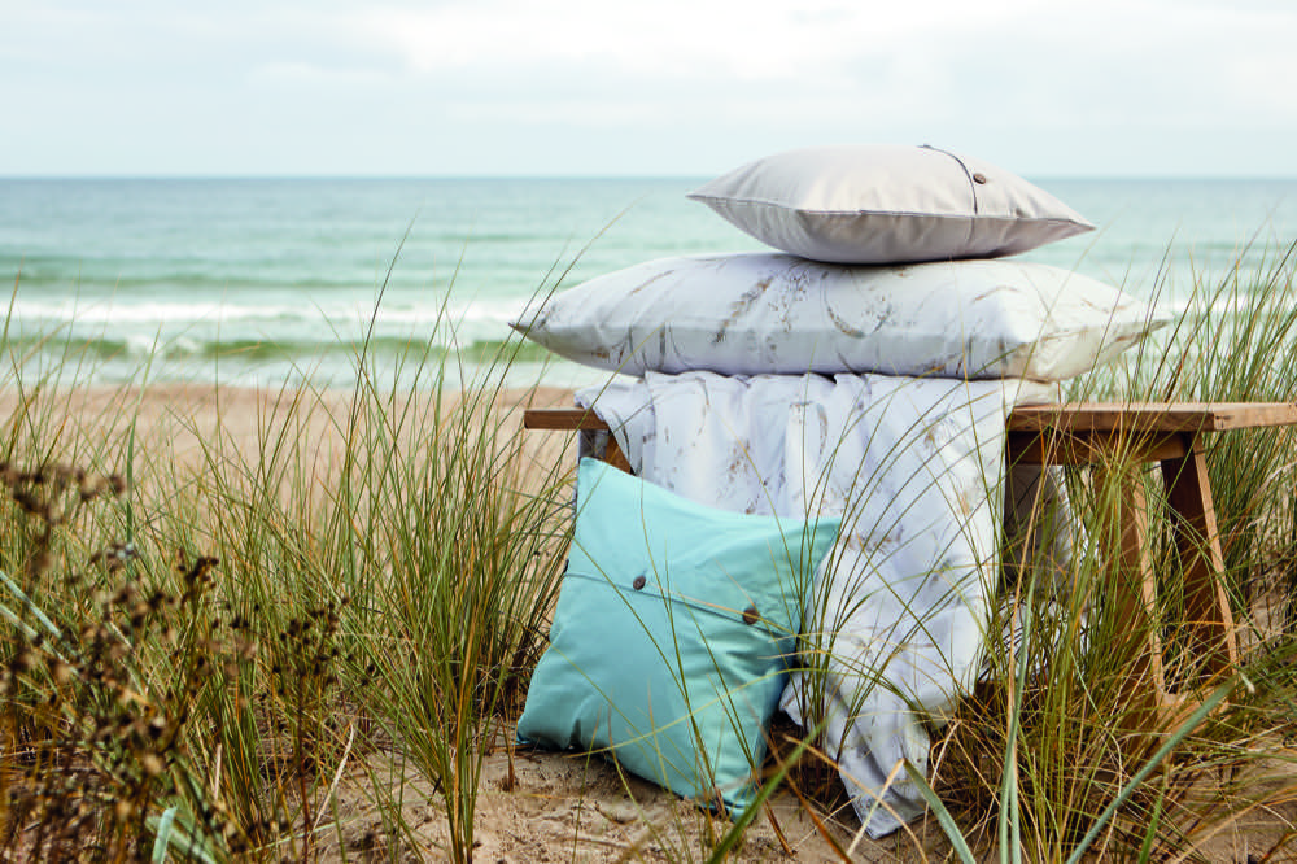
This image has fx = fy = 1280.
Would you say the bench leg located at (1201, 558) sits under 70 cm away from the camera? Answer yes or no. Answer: no
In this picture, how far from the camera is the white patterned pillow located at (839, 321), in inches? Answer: 60.2 in
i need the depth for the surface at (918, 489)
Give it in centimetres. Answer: 140.3 cm
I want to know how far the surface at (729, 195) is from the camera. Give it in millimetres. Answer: 1593 mm
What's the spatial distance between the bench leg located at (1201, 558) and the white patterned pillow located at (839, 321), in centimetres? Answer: 47.8 cm
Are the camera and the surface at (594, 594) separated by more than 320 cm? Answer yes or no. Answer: no
